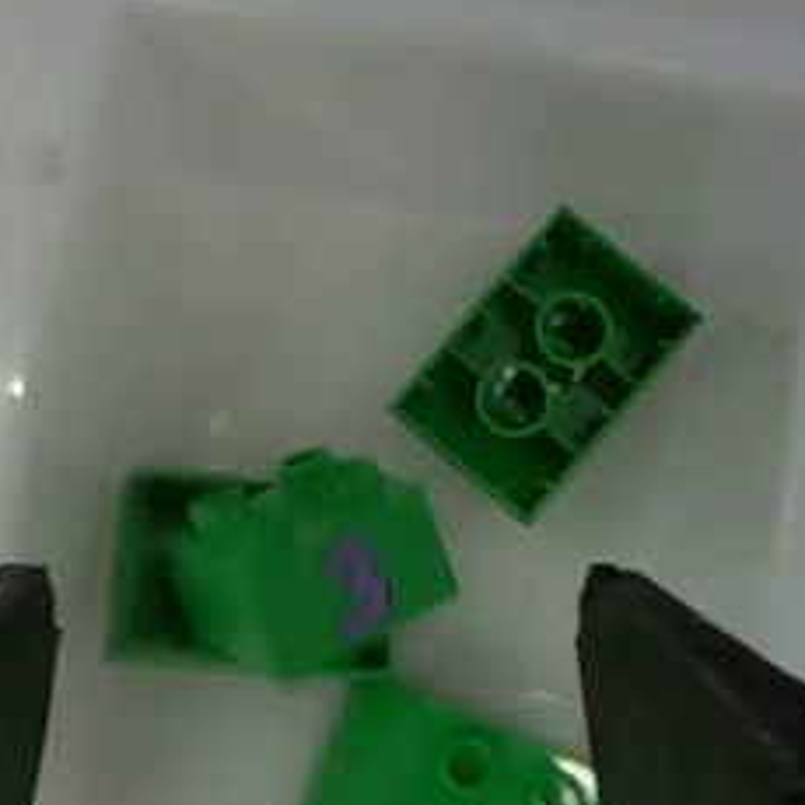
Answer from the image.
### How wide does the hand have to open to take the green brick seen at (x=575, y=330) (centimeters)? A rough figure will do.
approx. 3 centimeters

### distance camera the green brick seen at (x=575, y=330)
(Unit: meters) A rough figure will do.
approx. 0.24 meters

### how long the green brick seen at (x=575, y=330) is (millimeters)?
approx. 47 millimeters

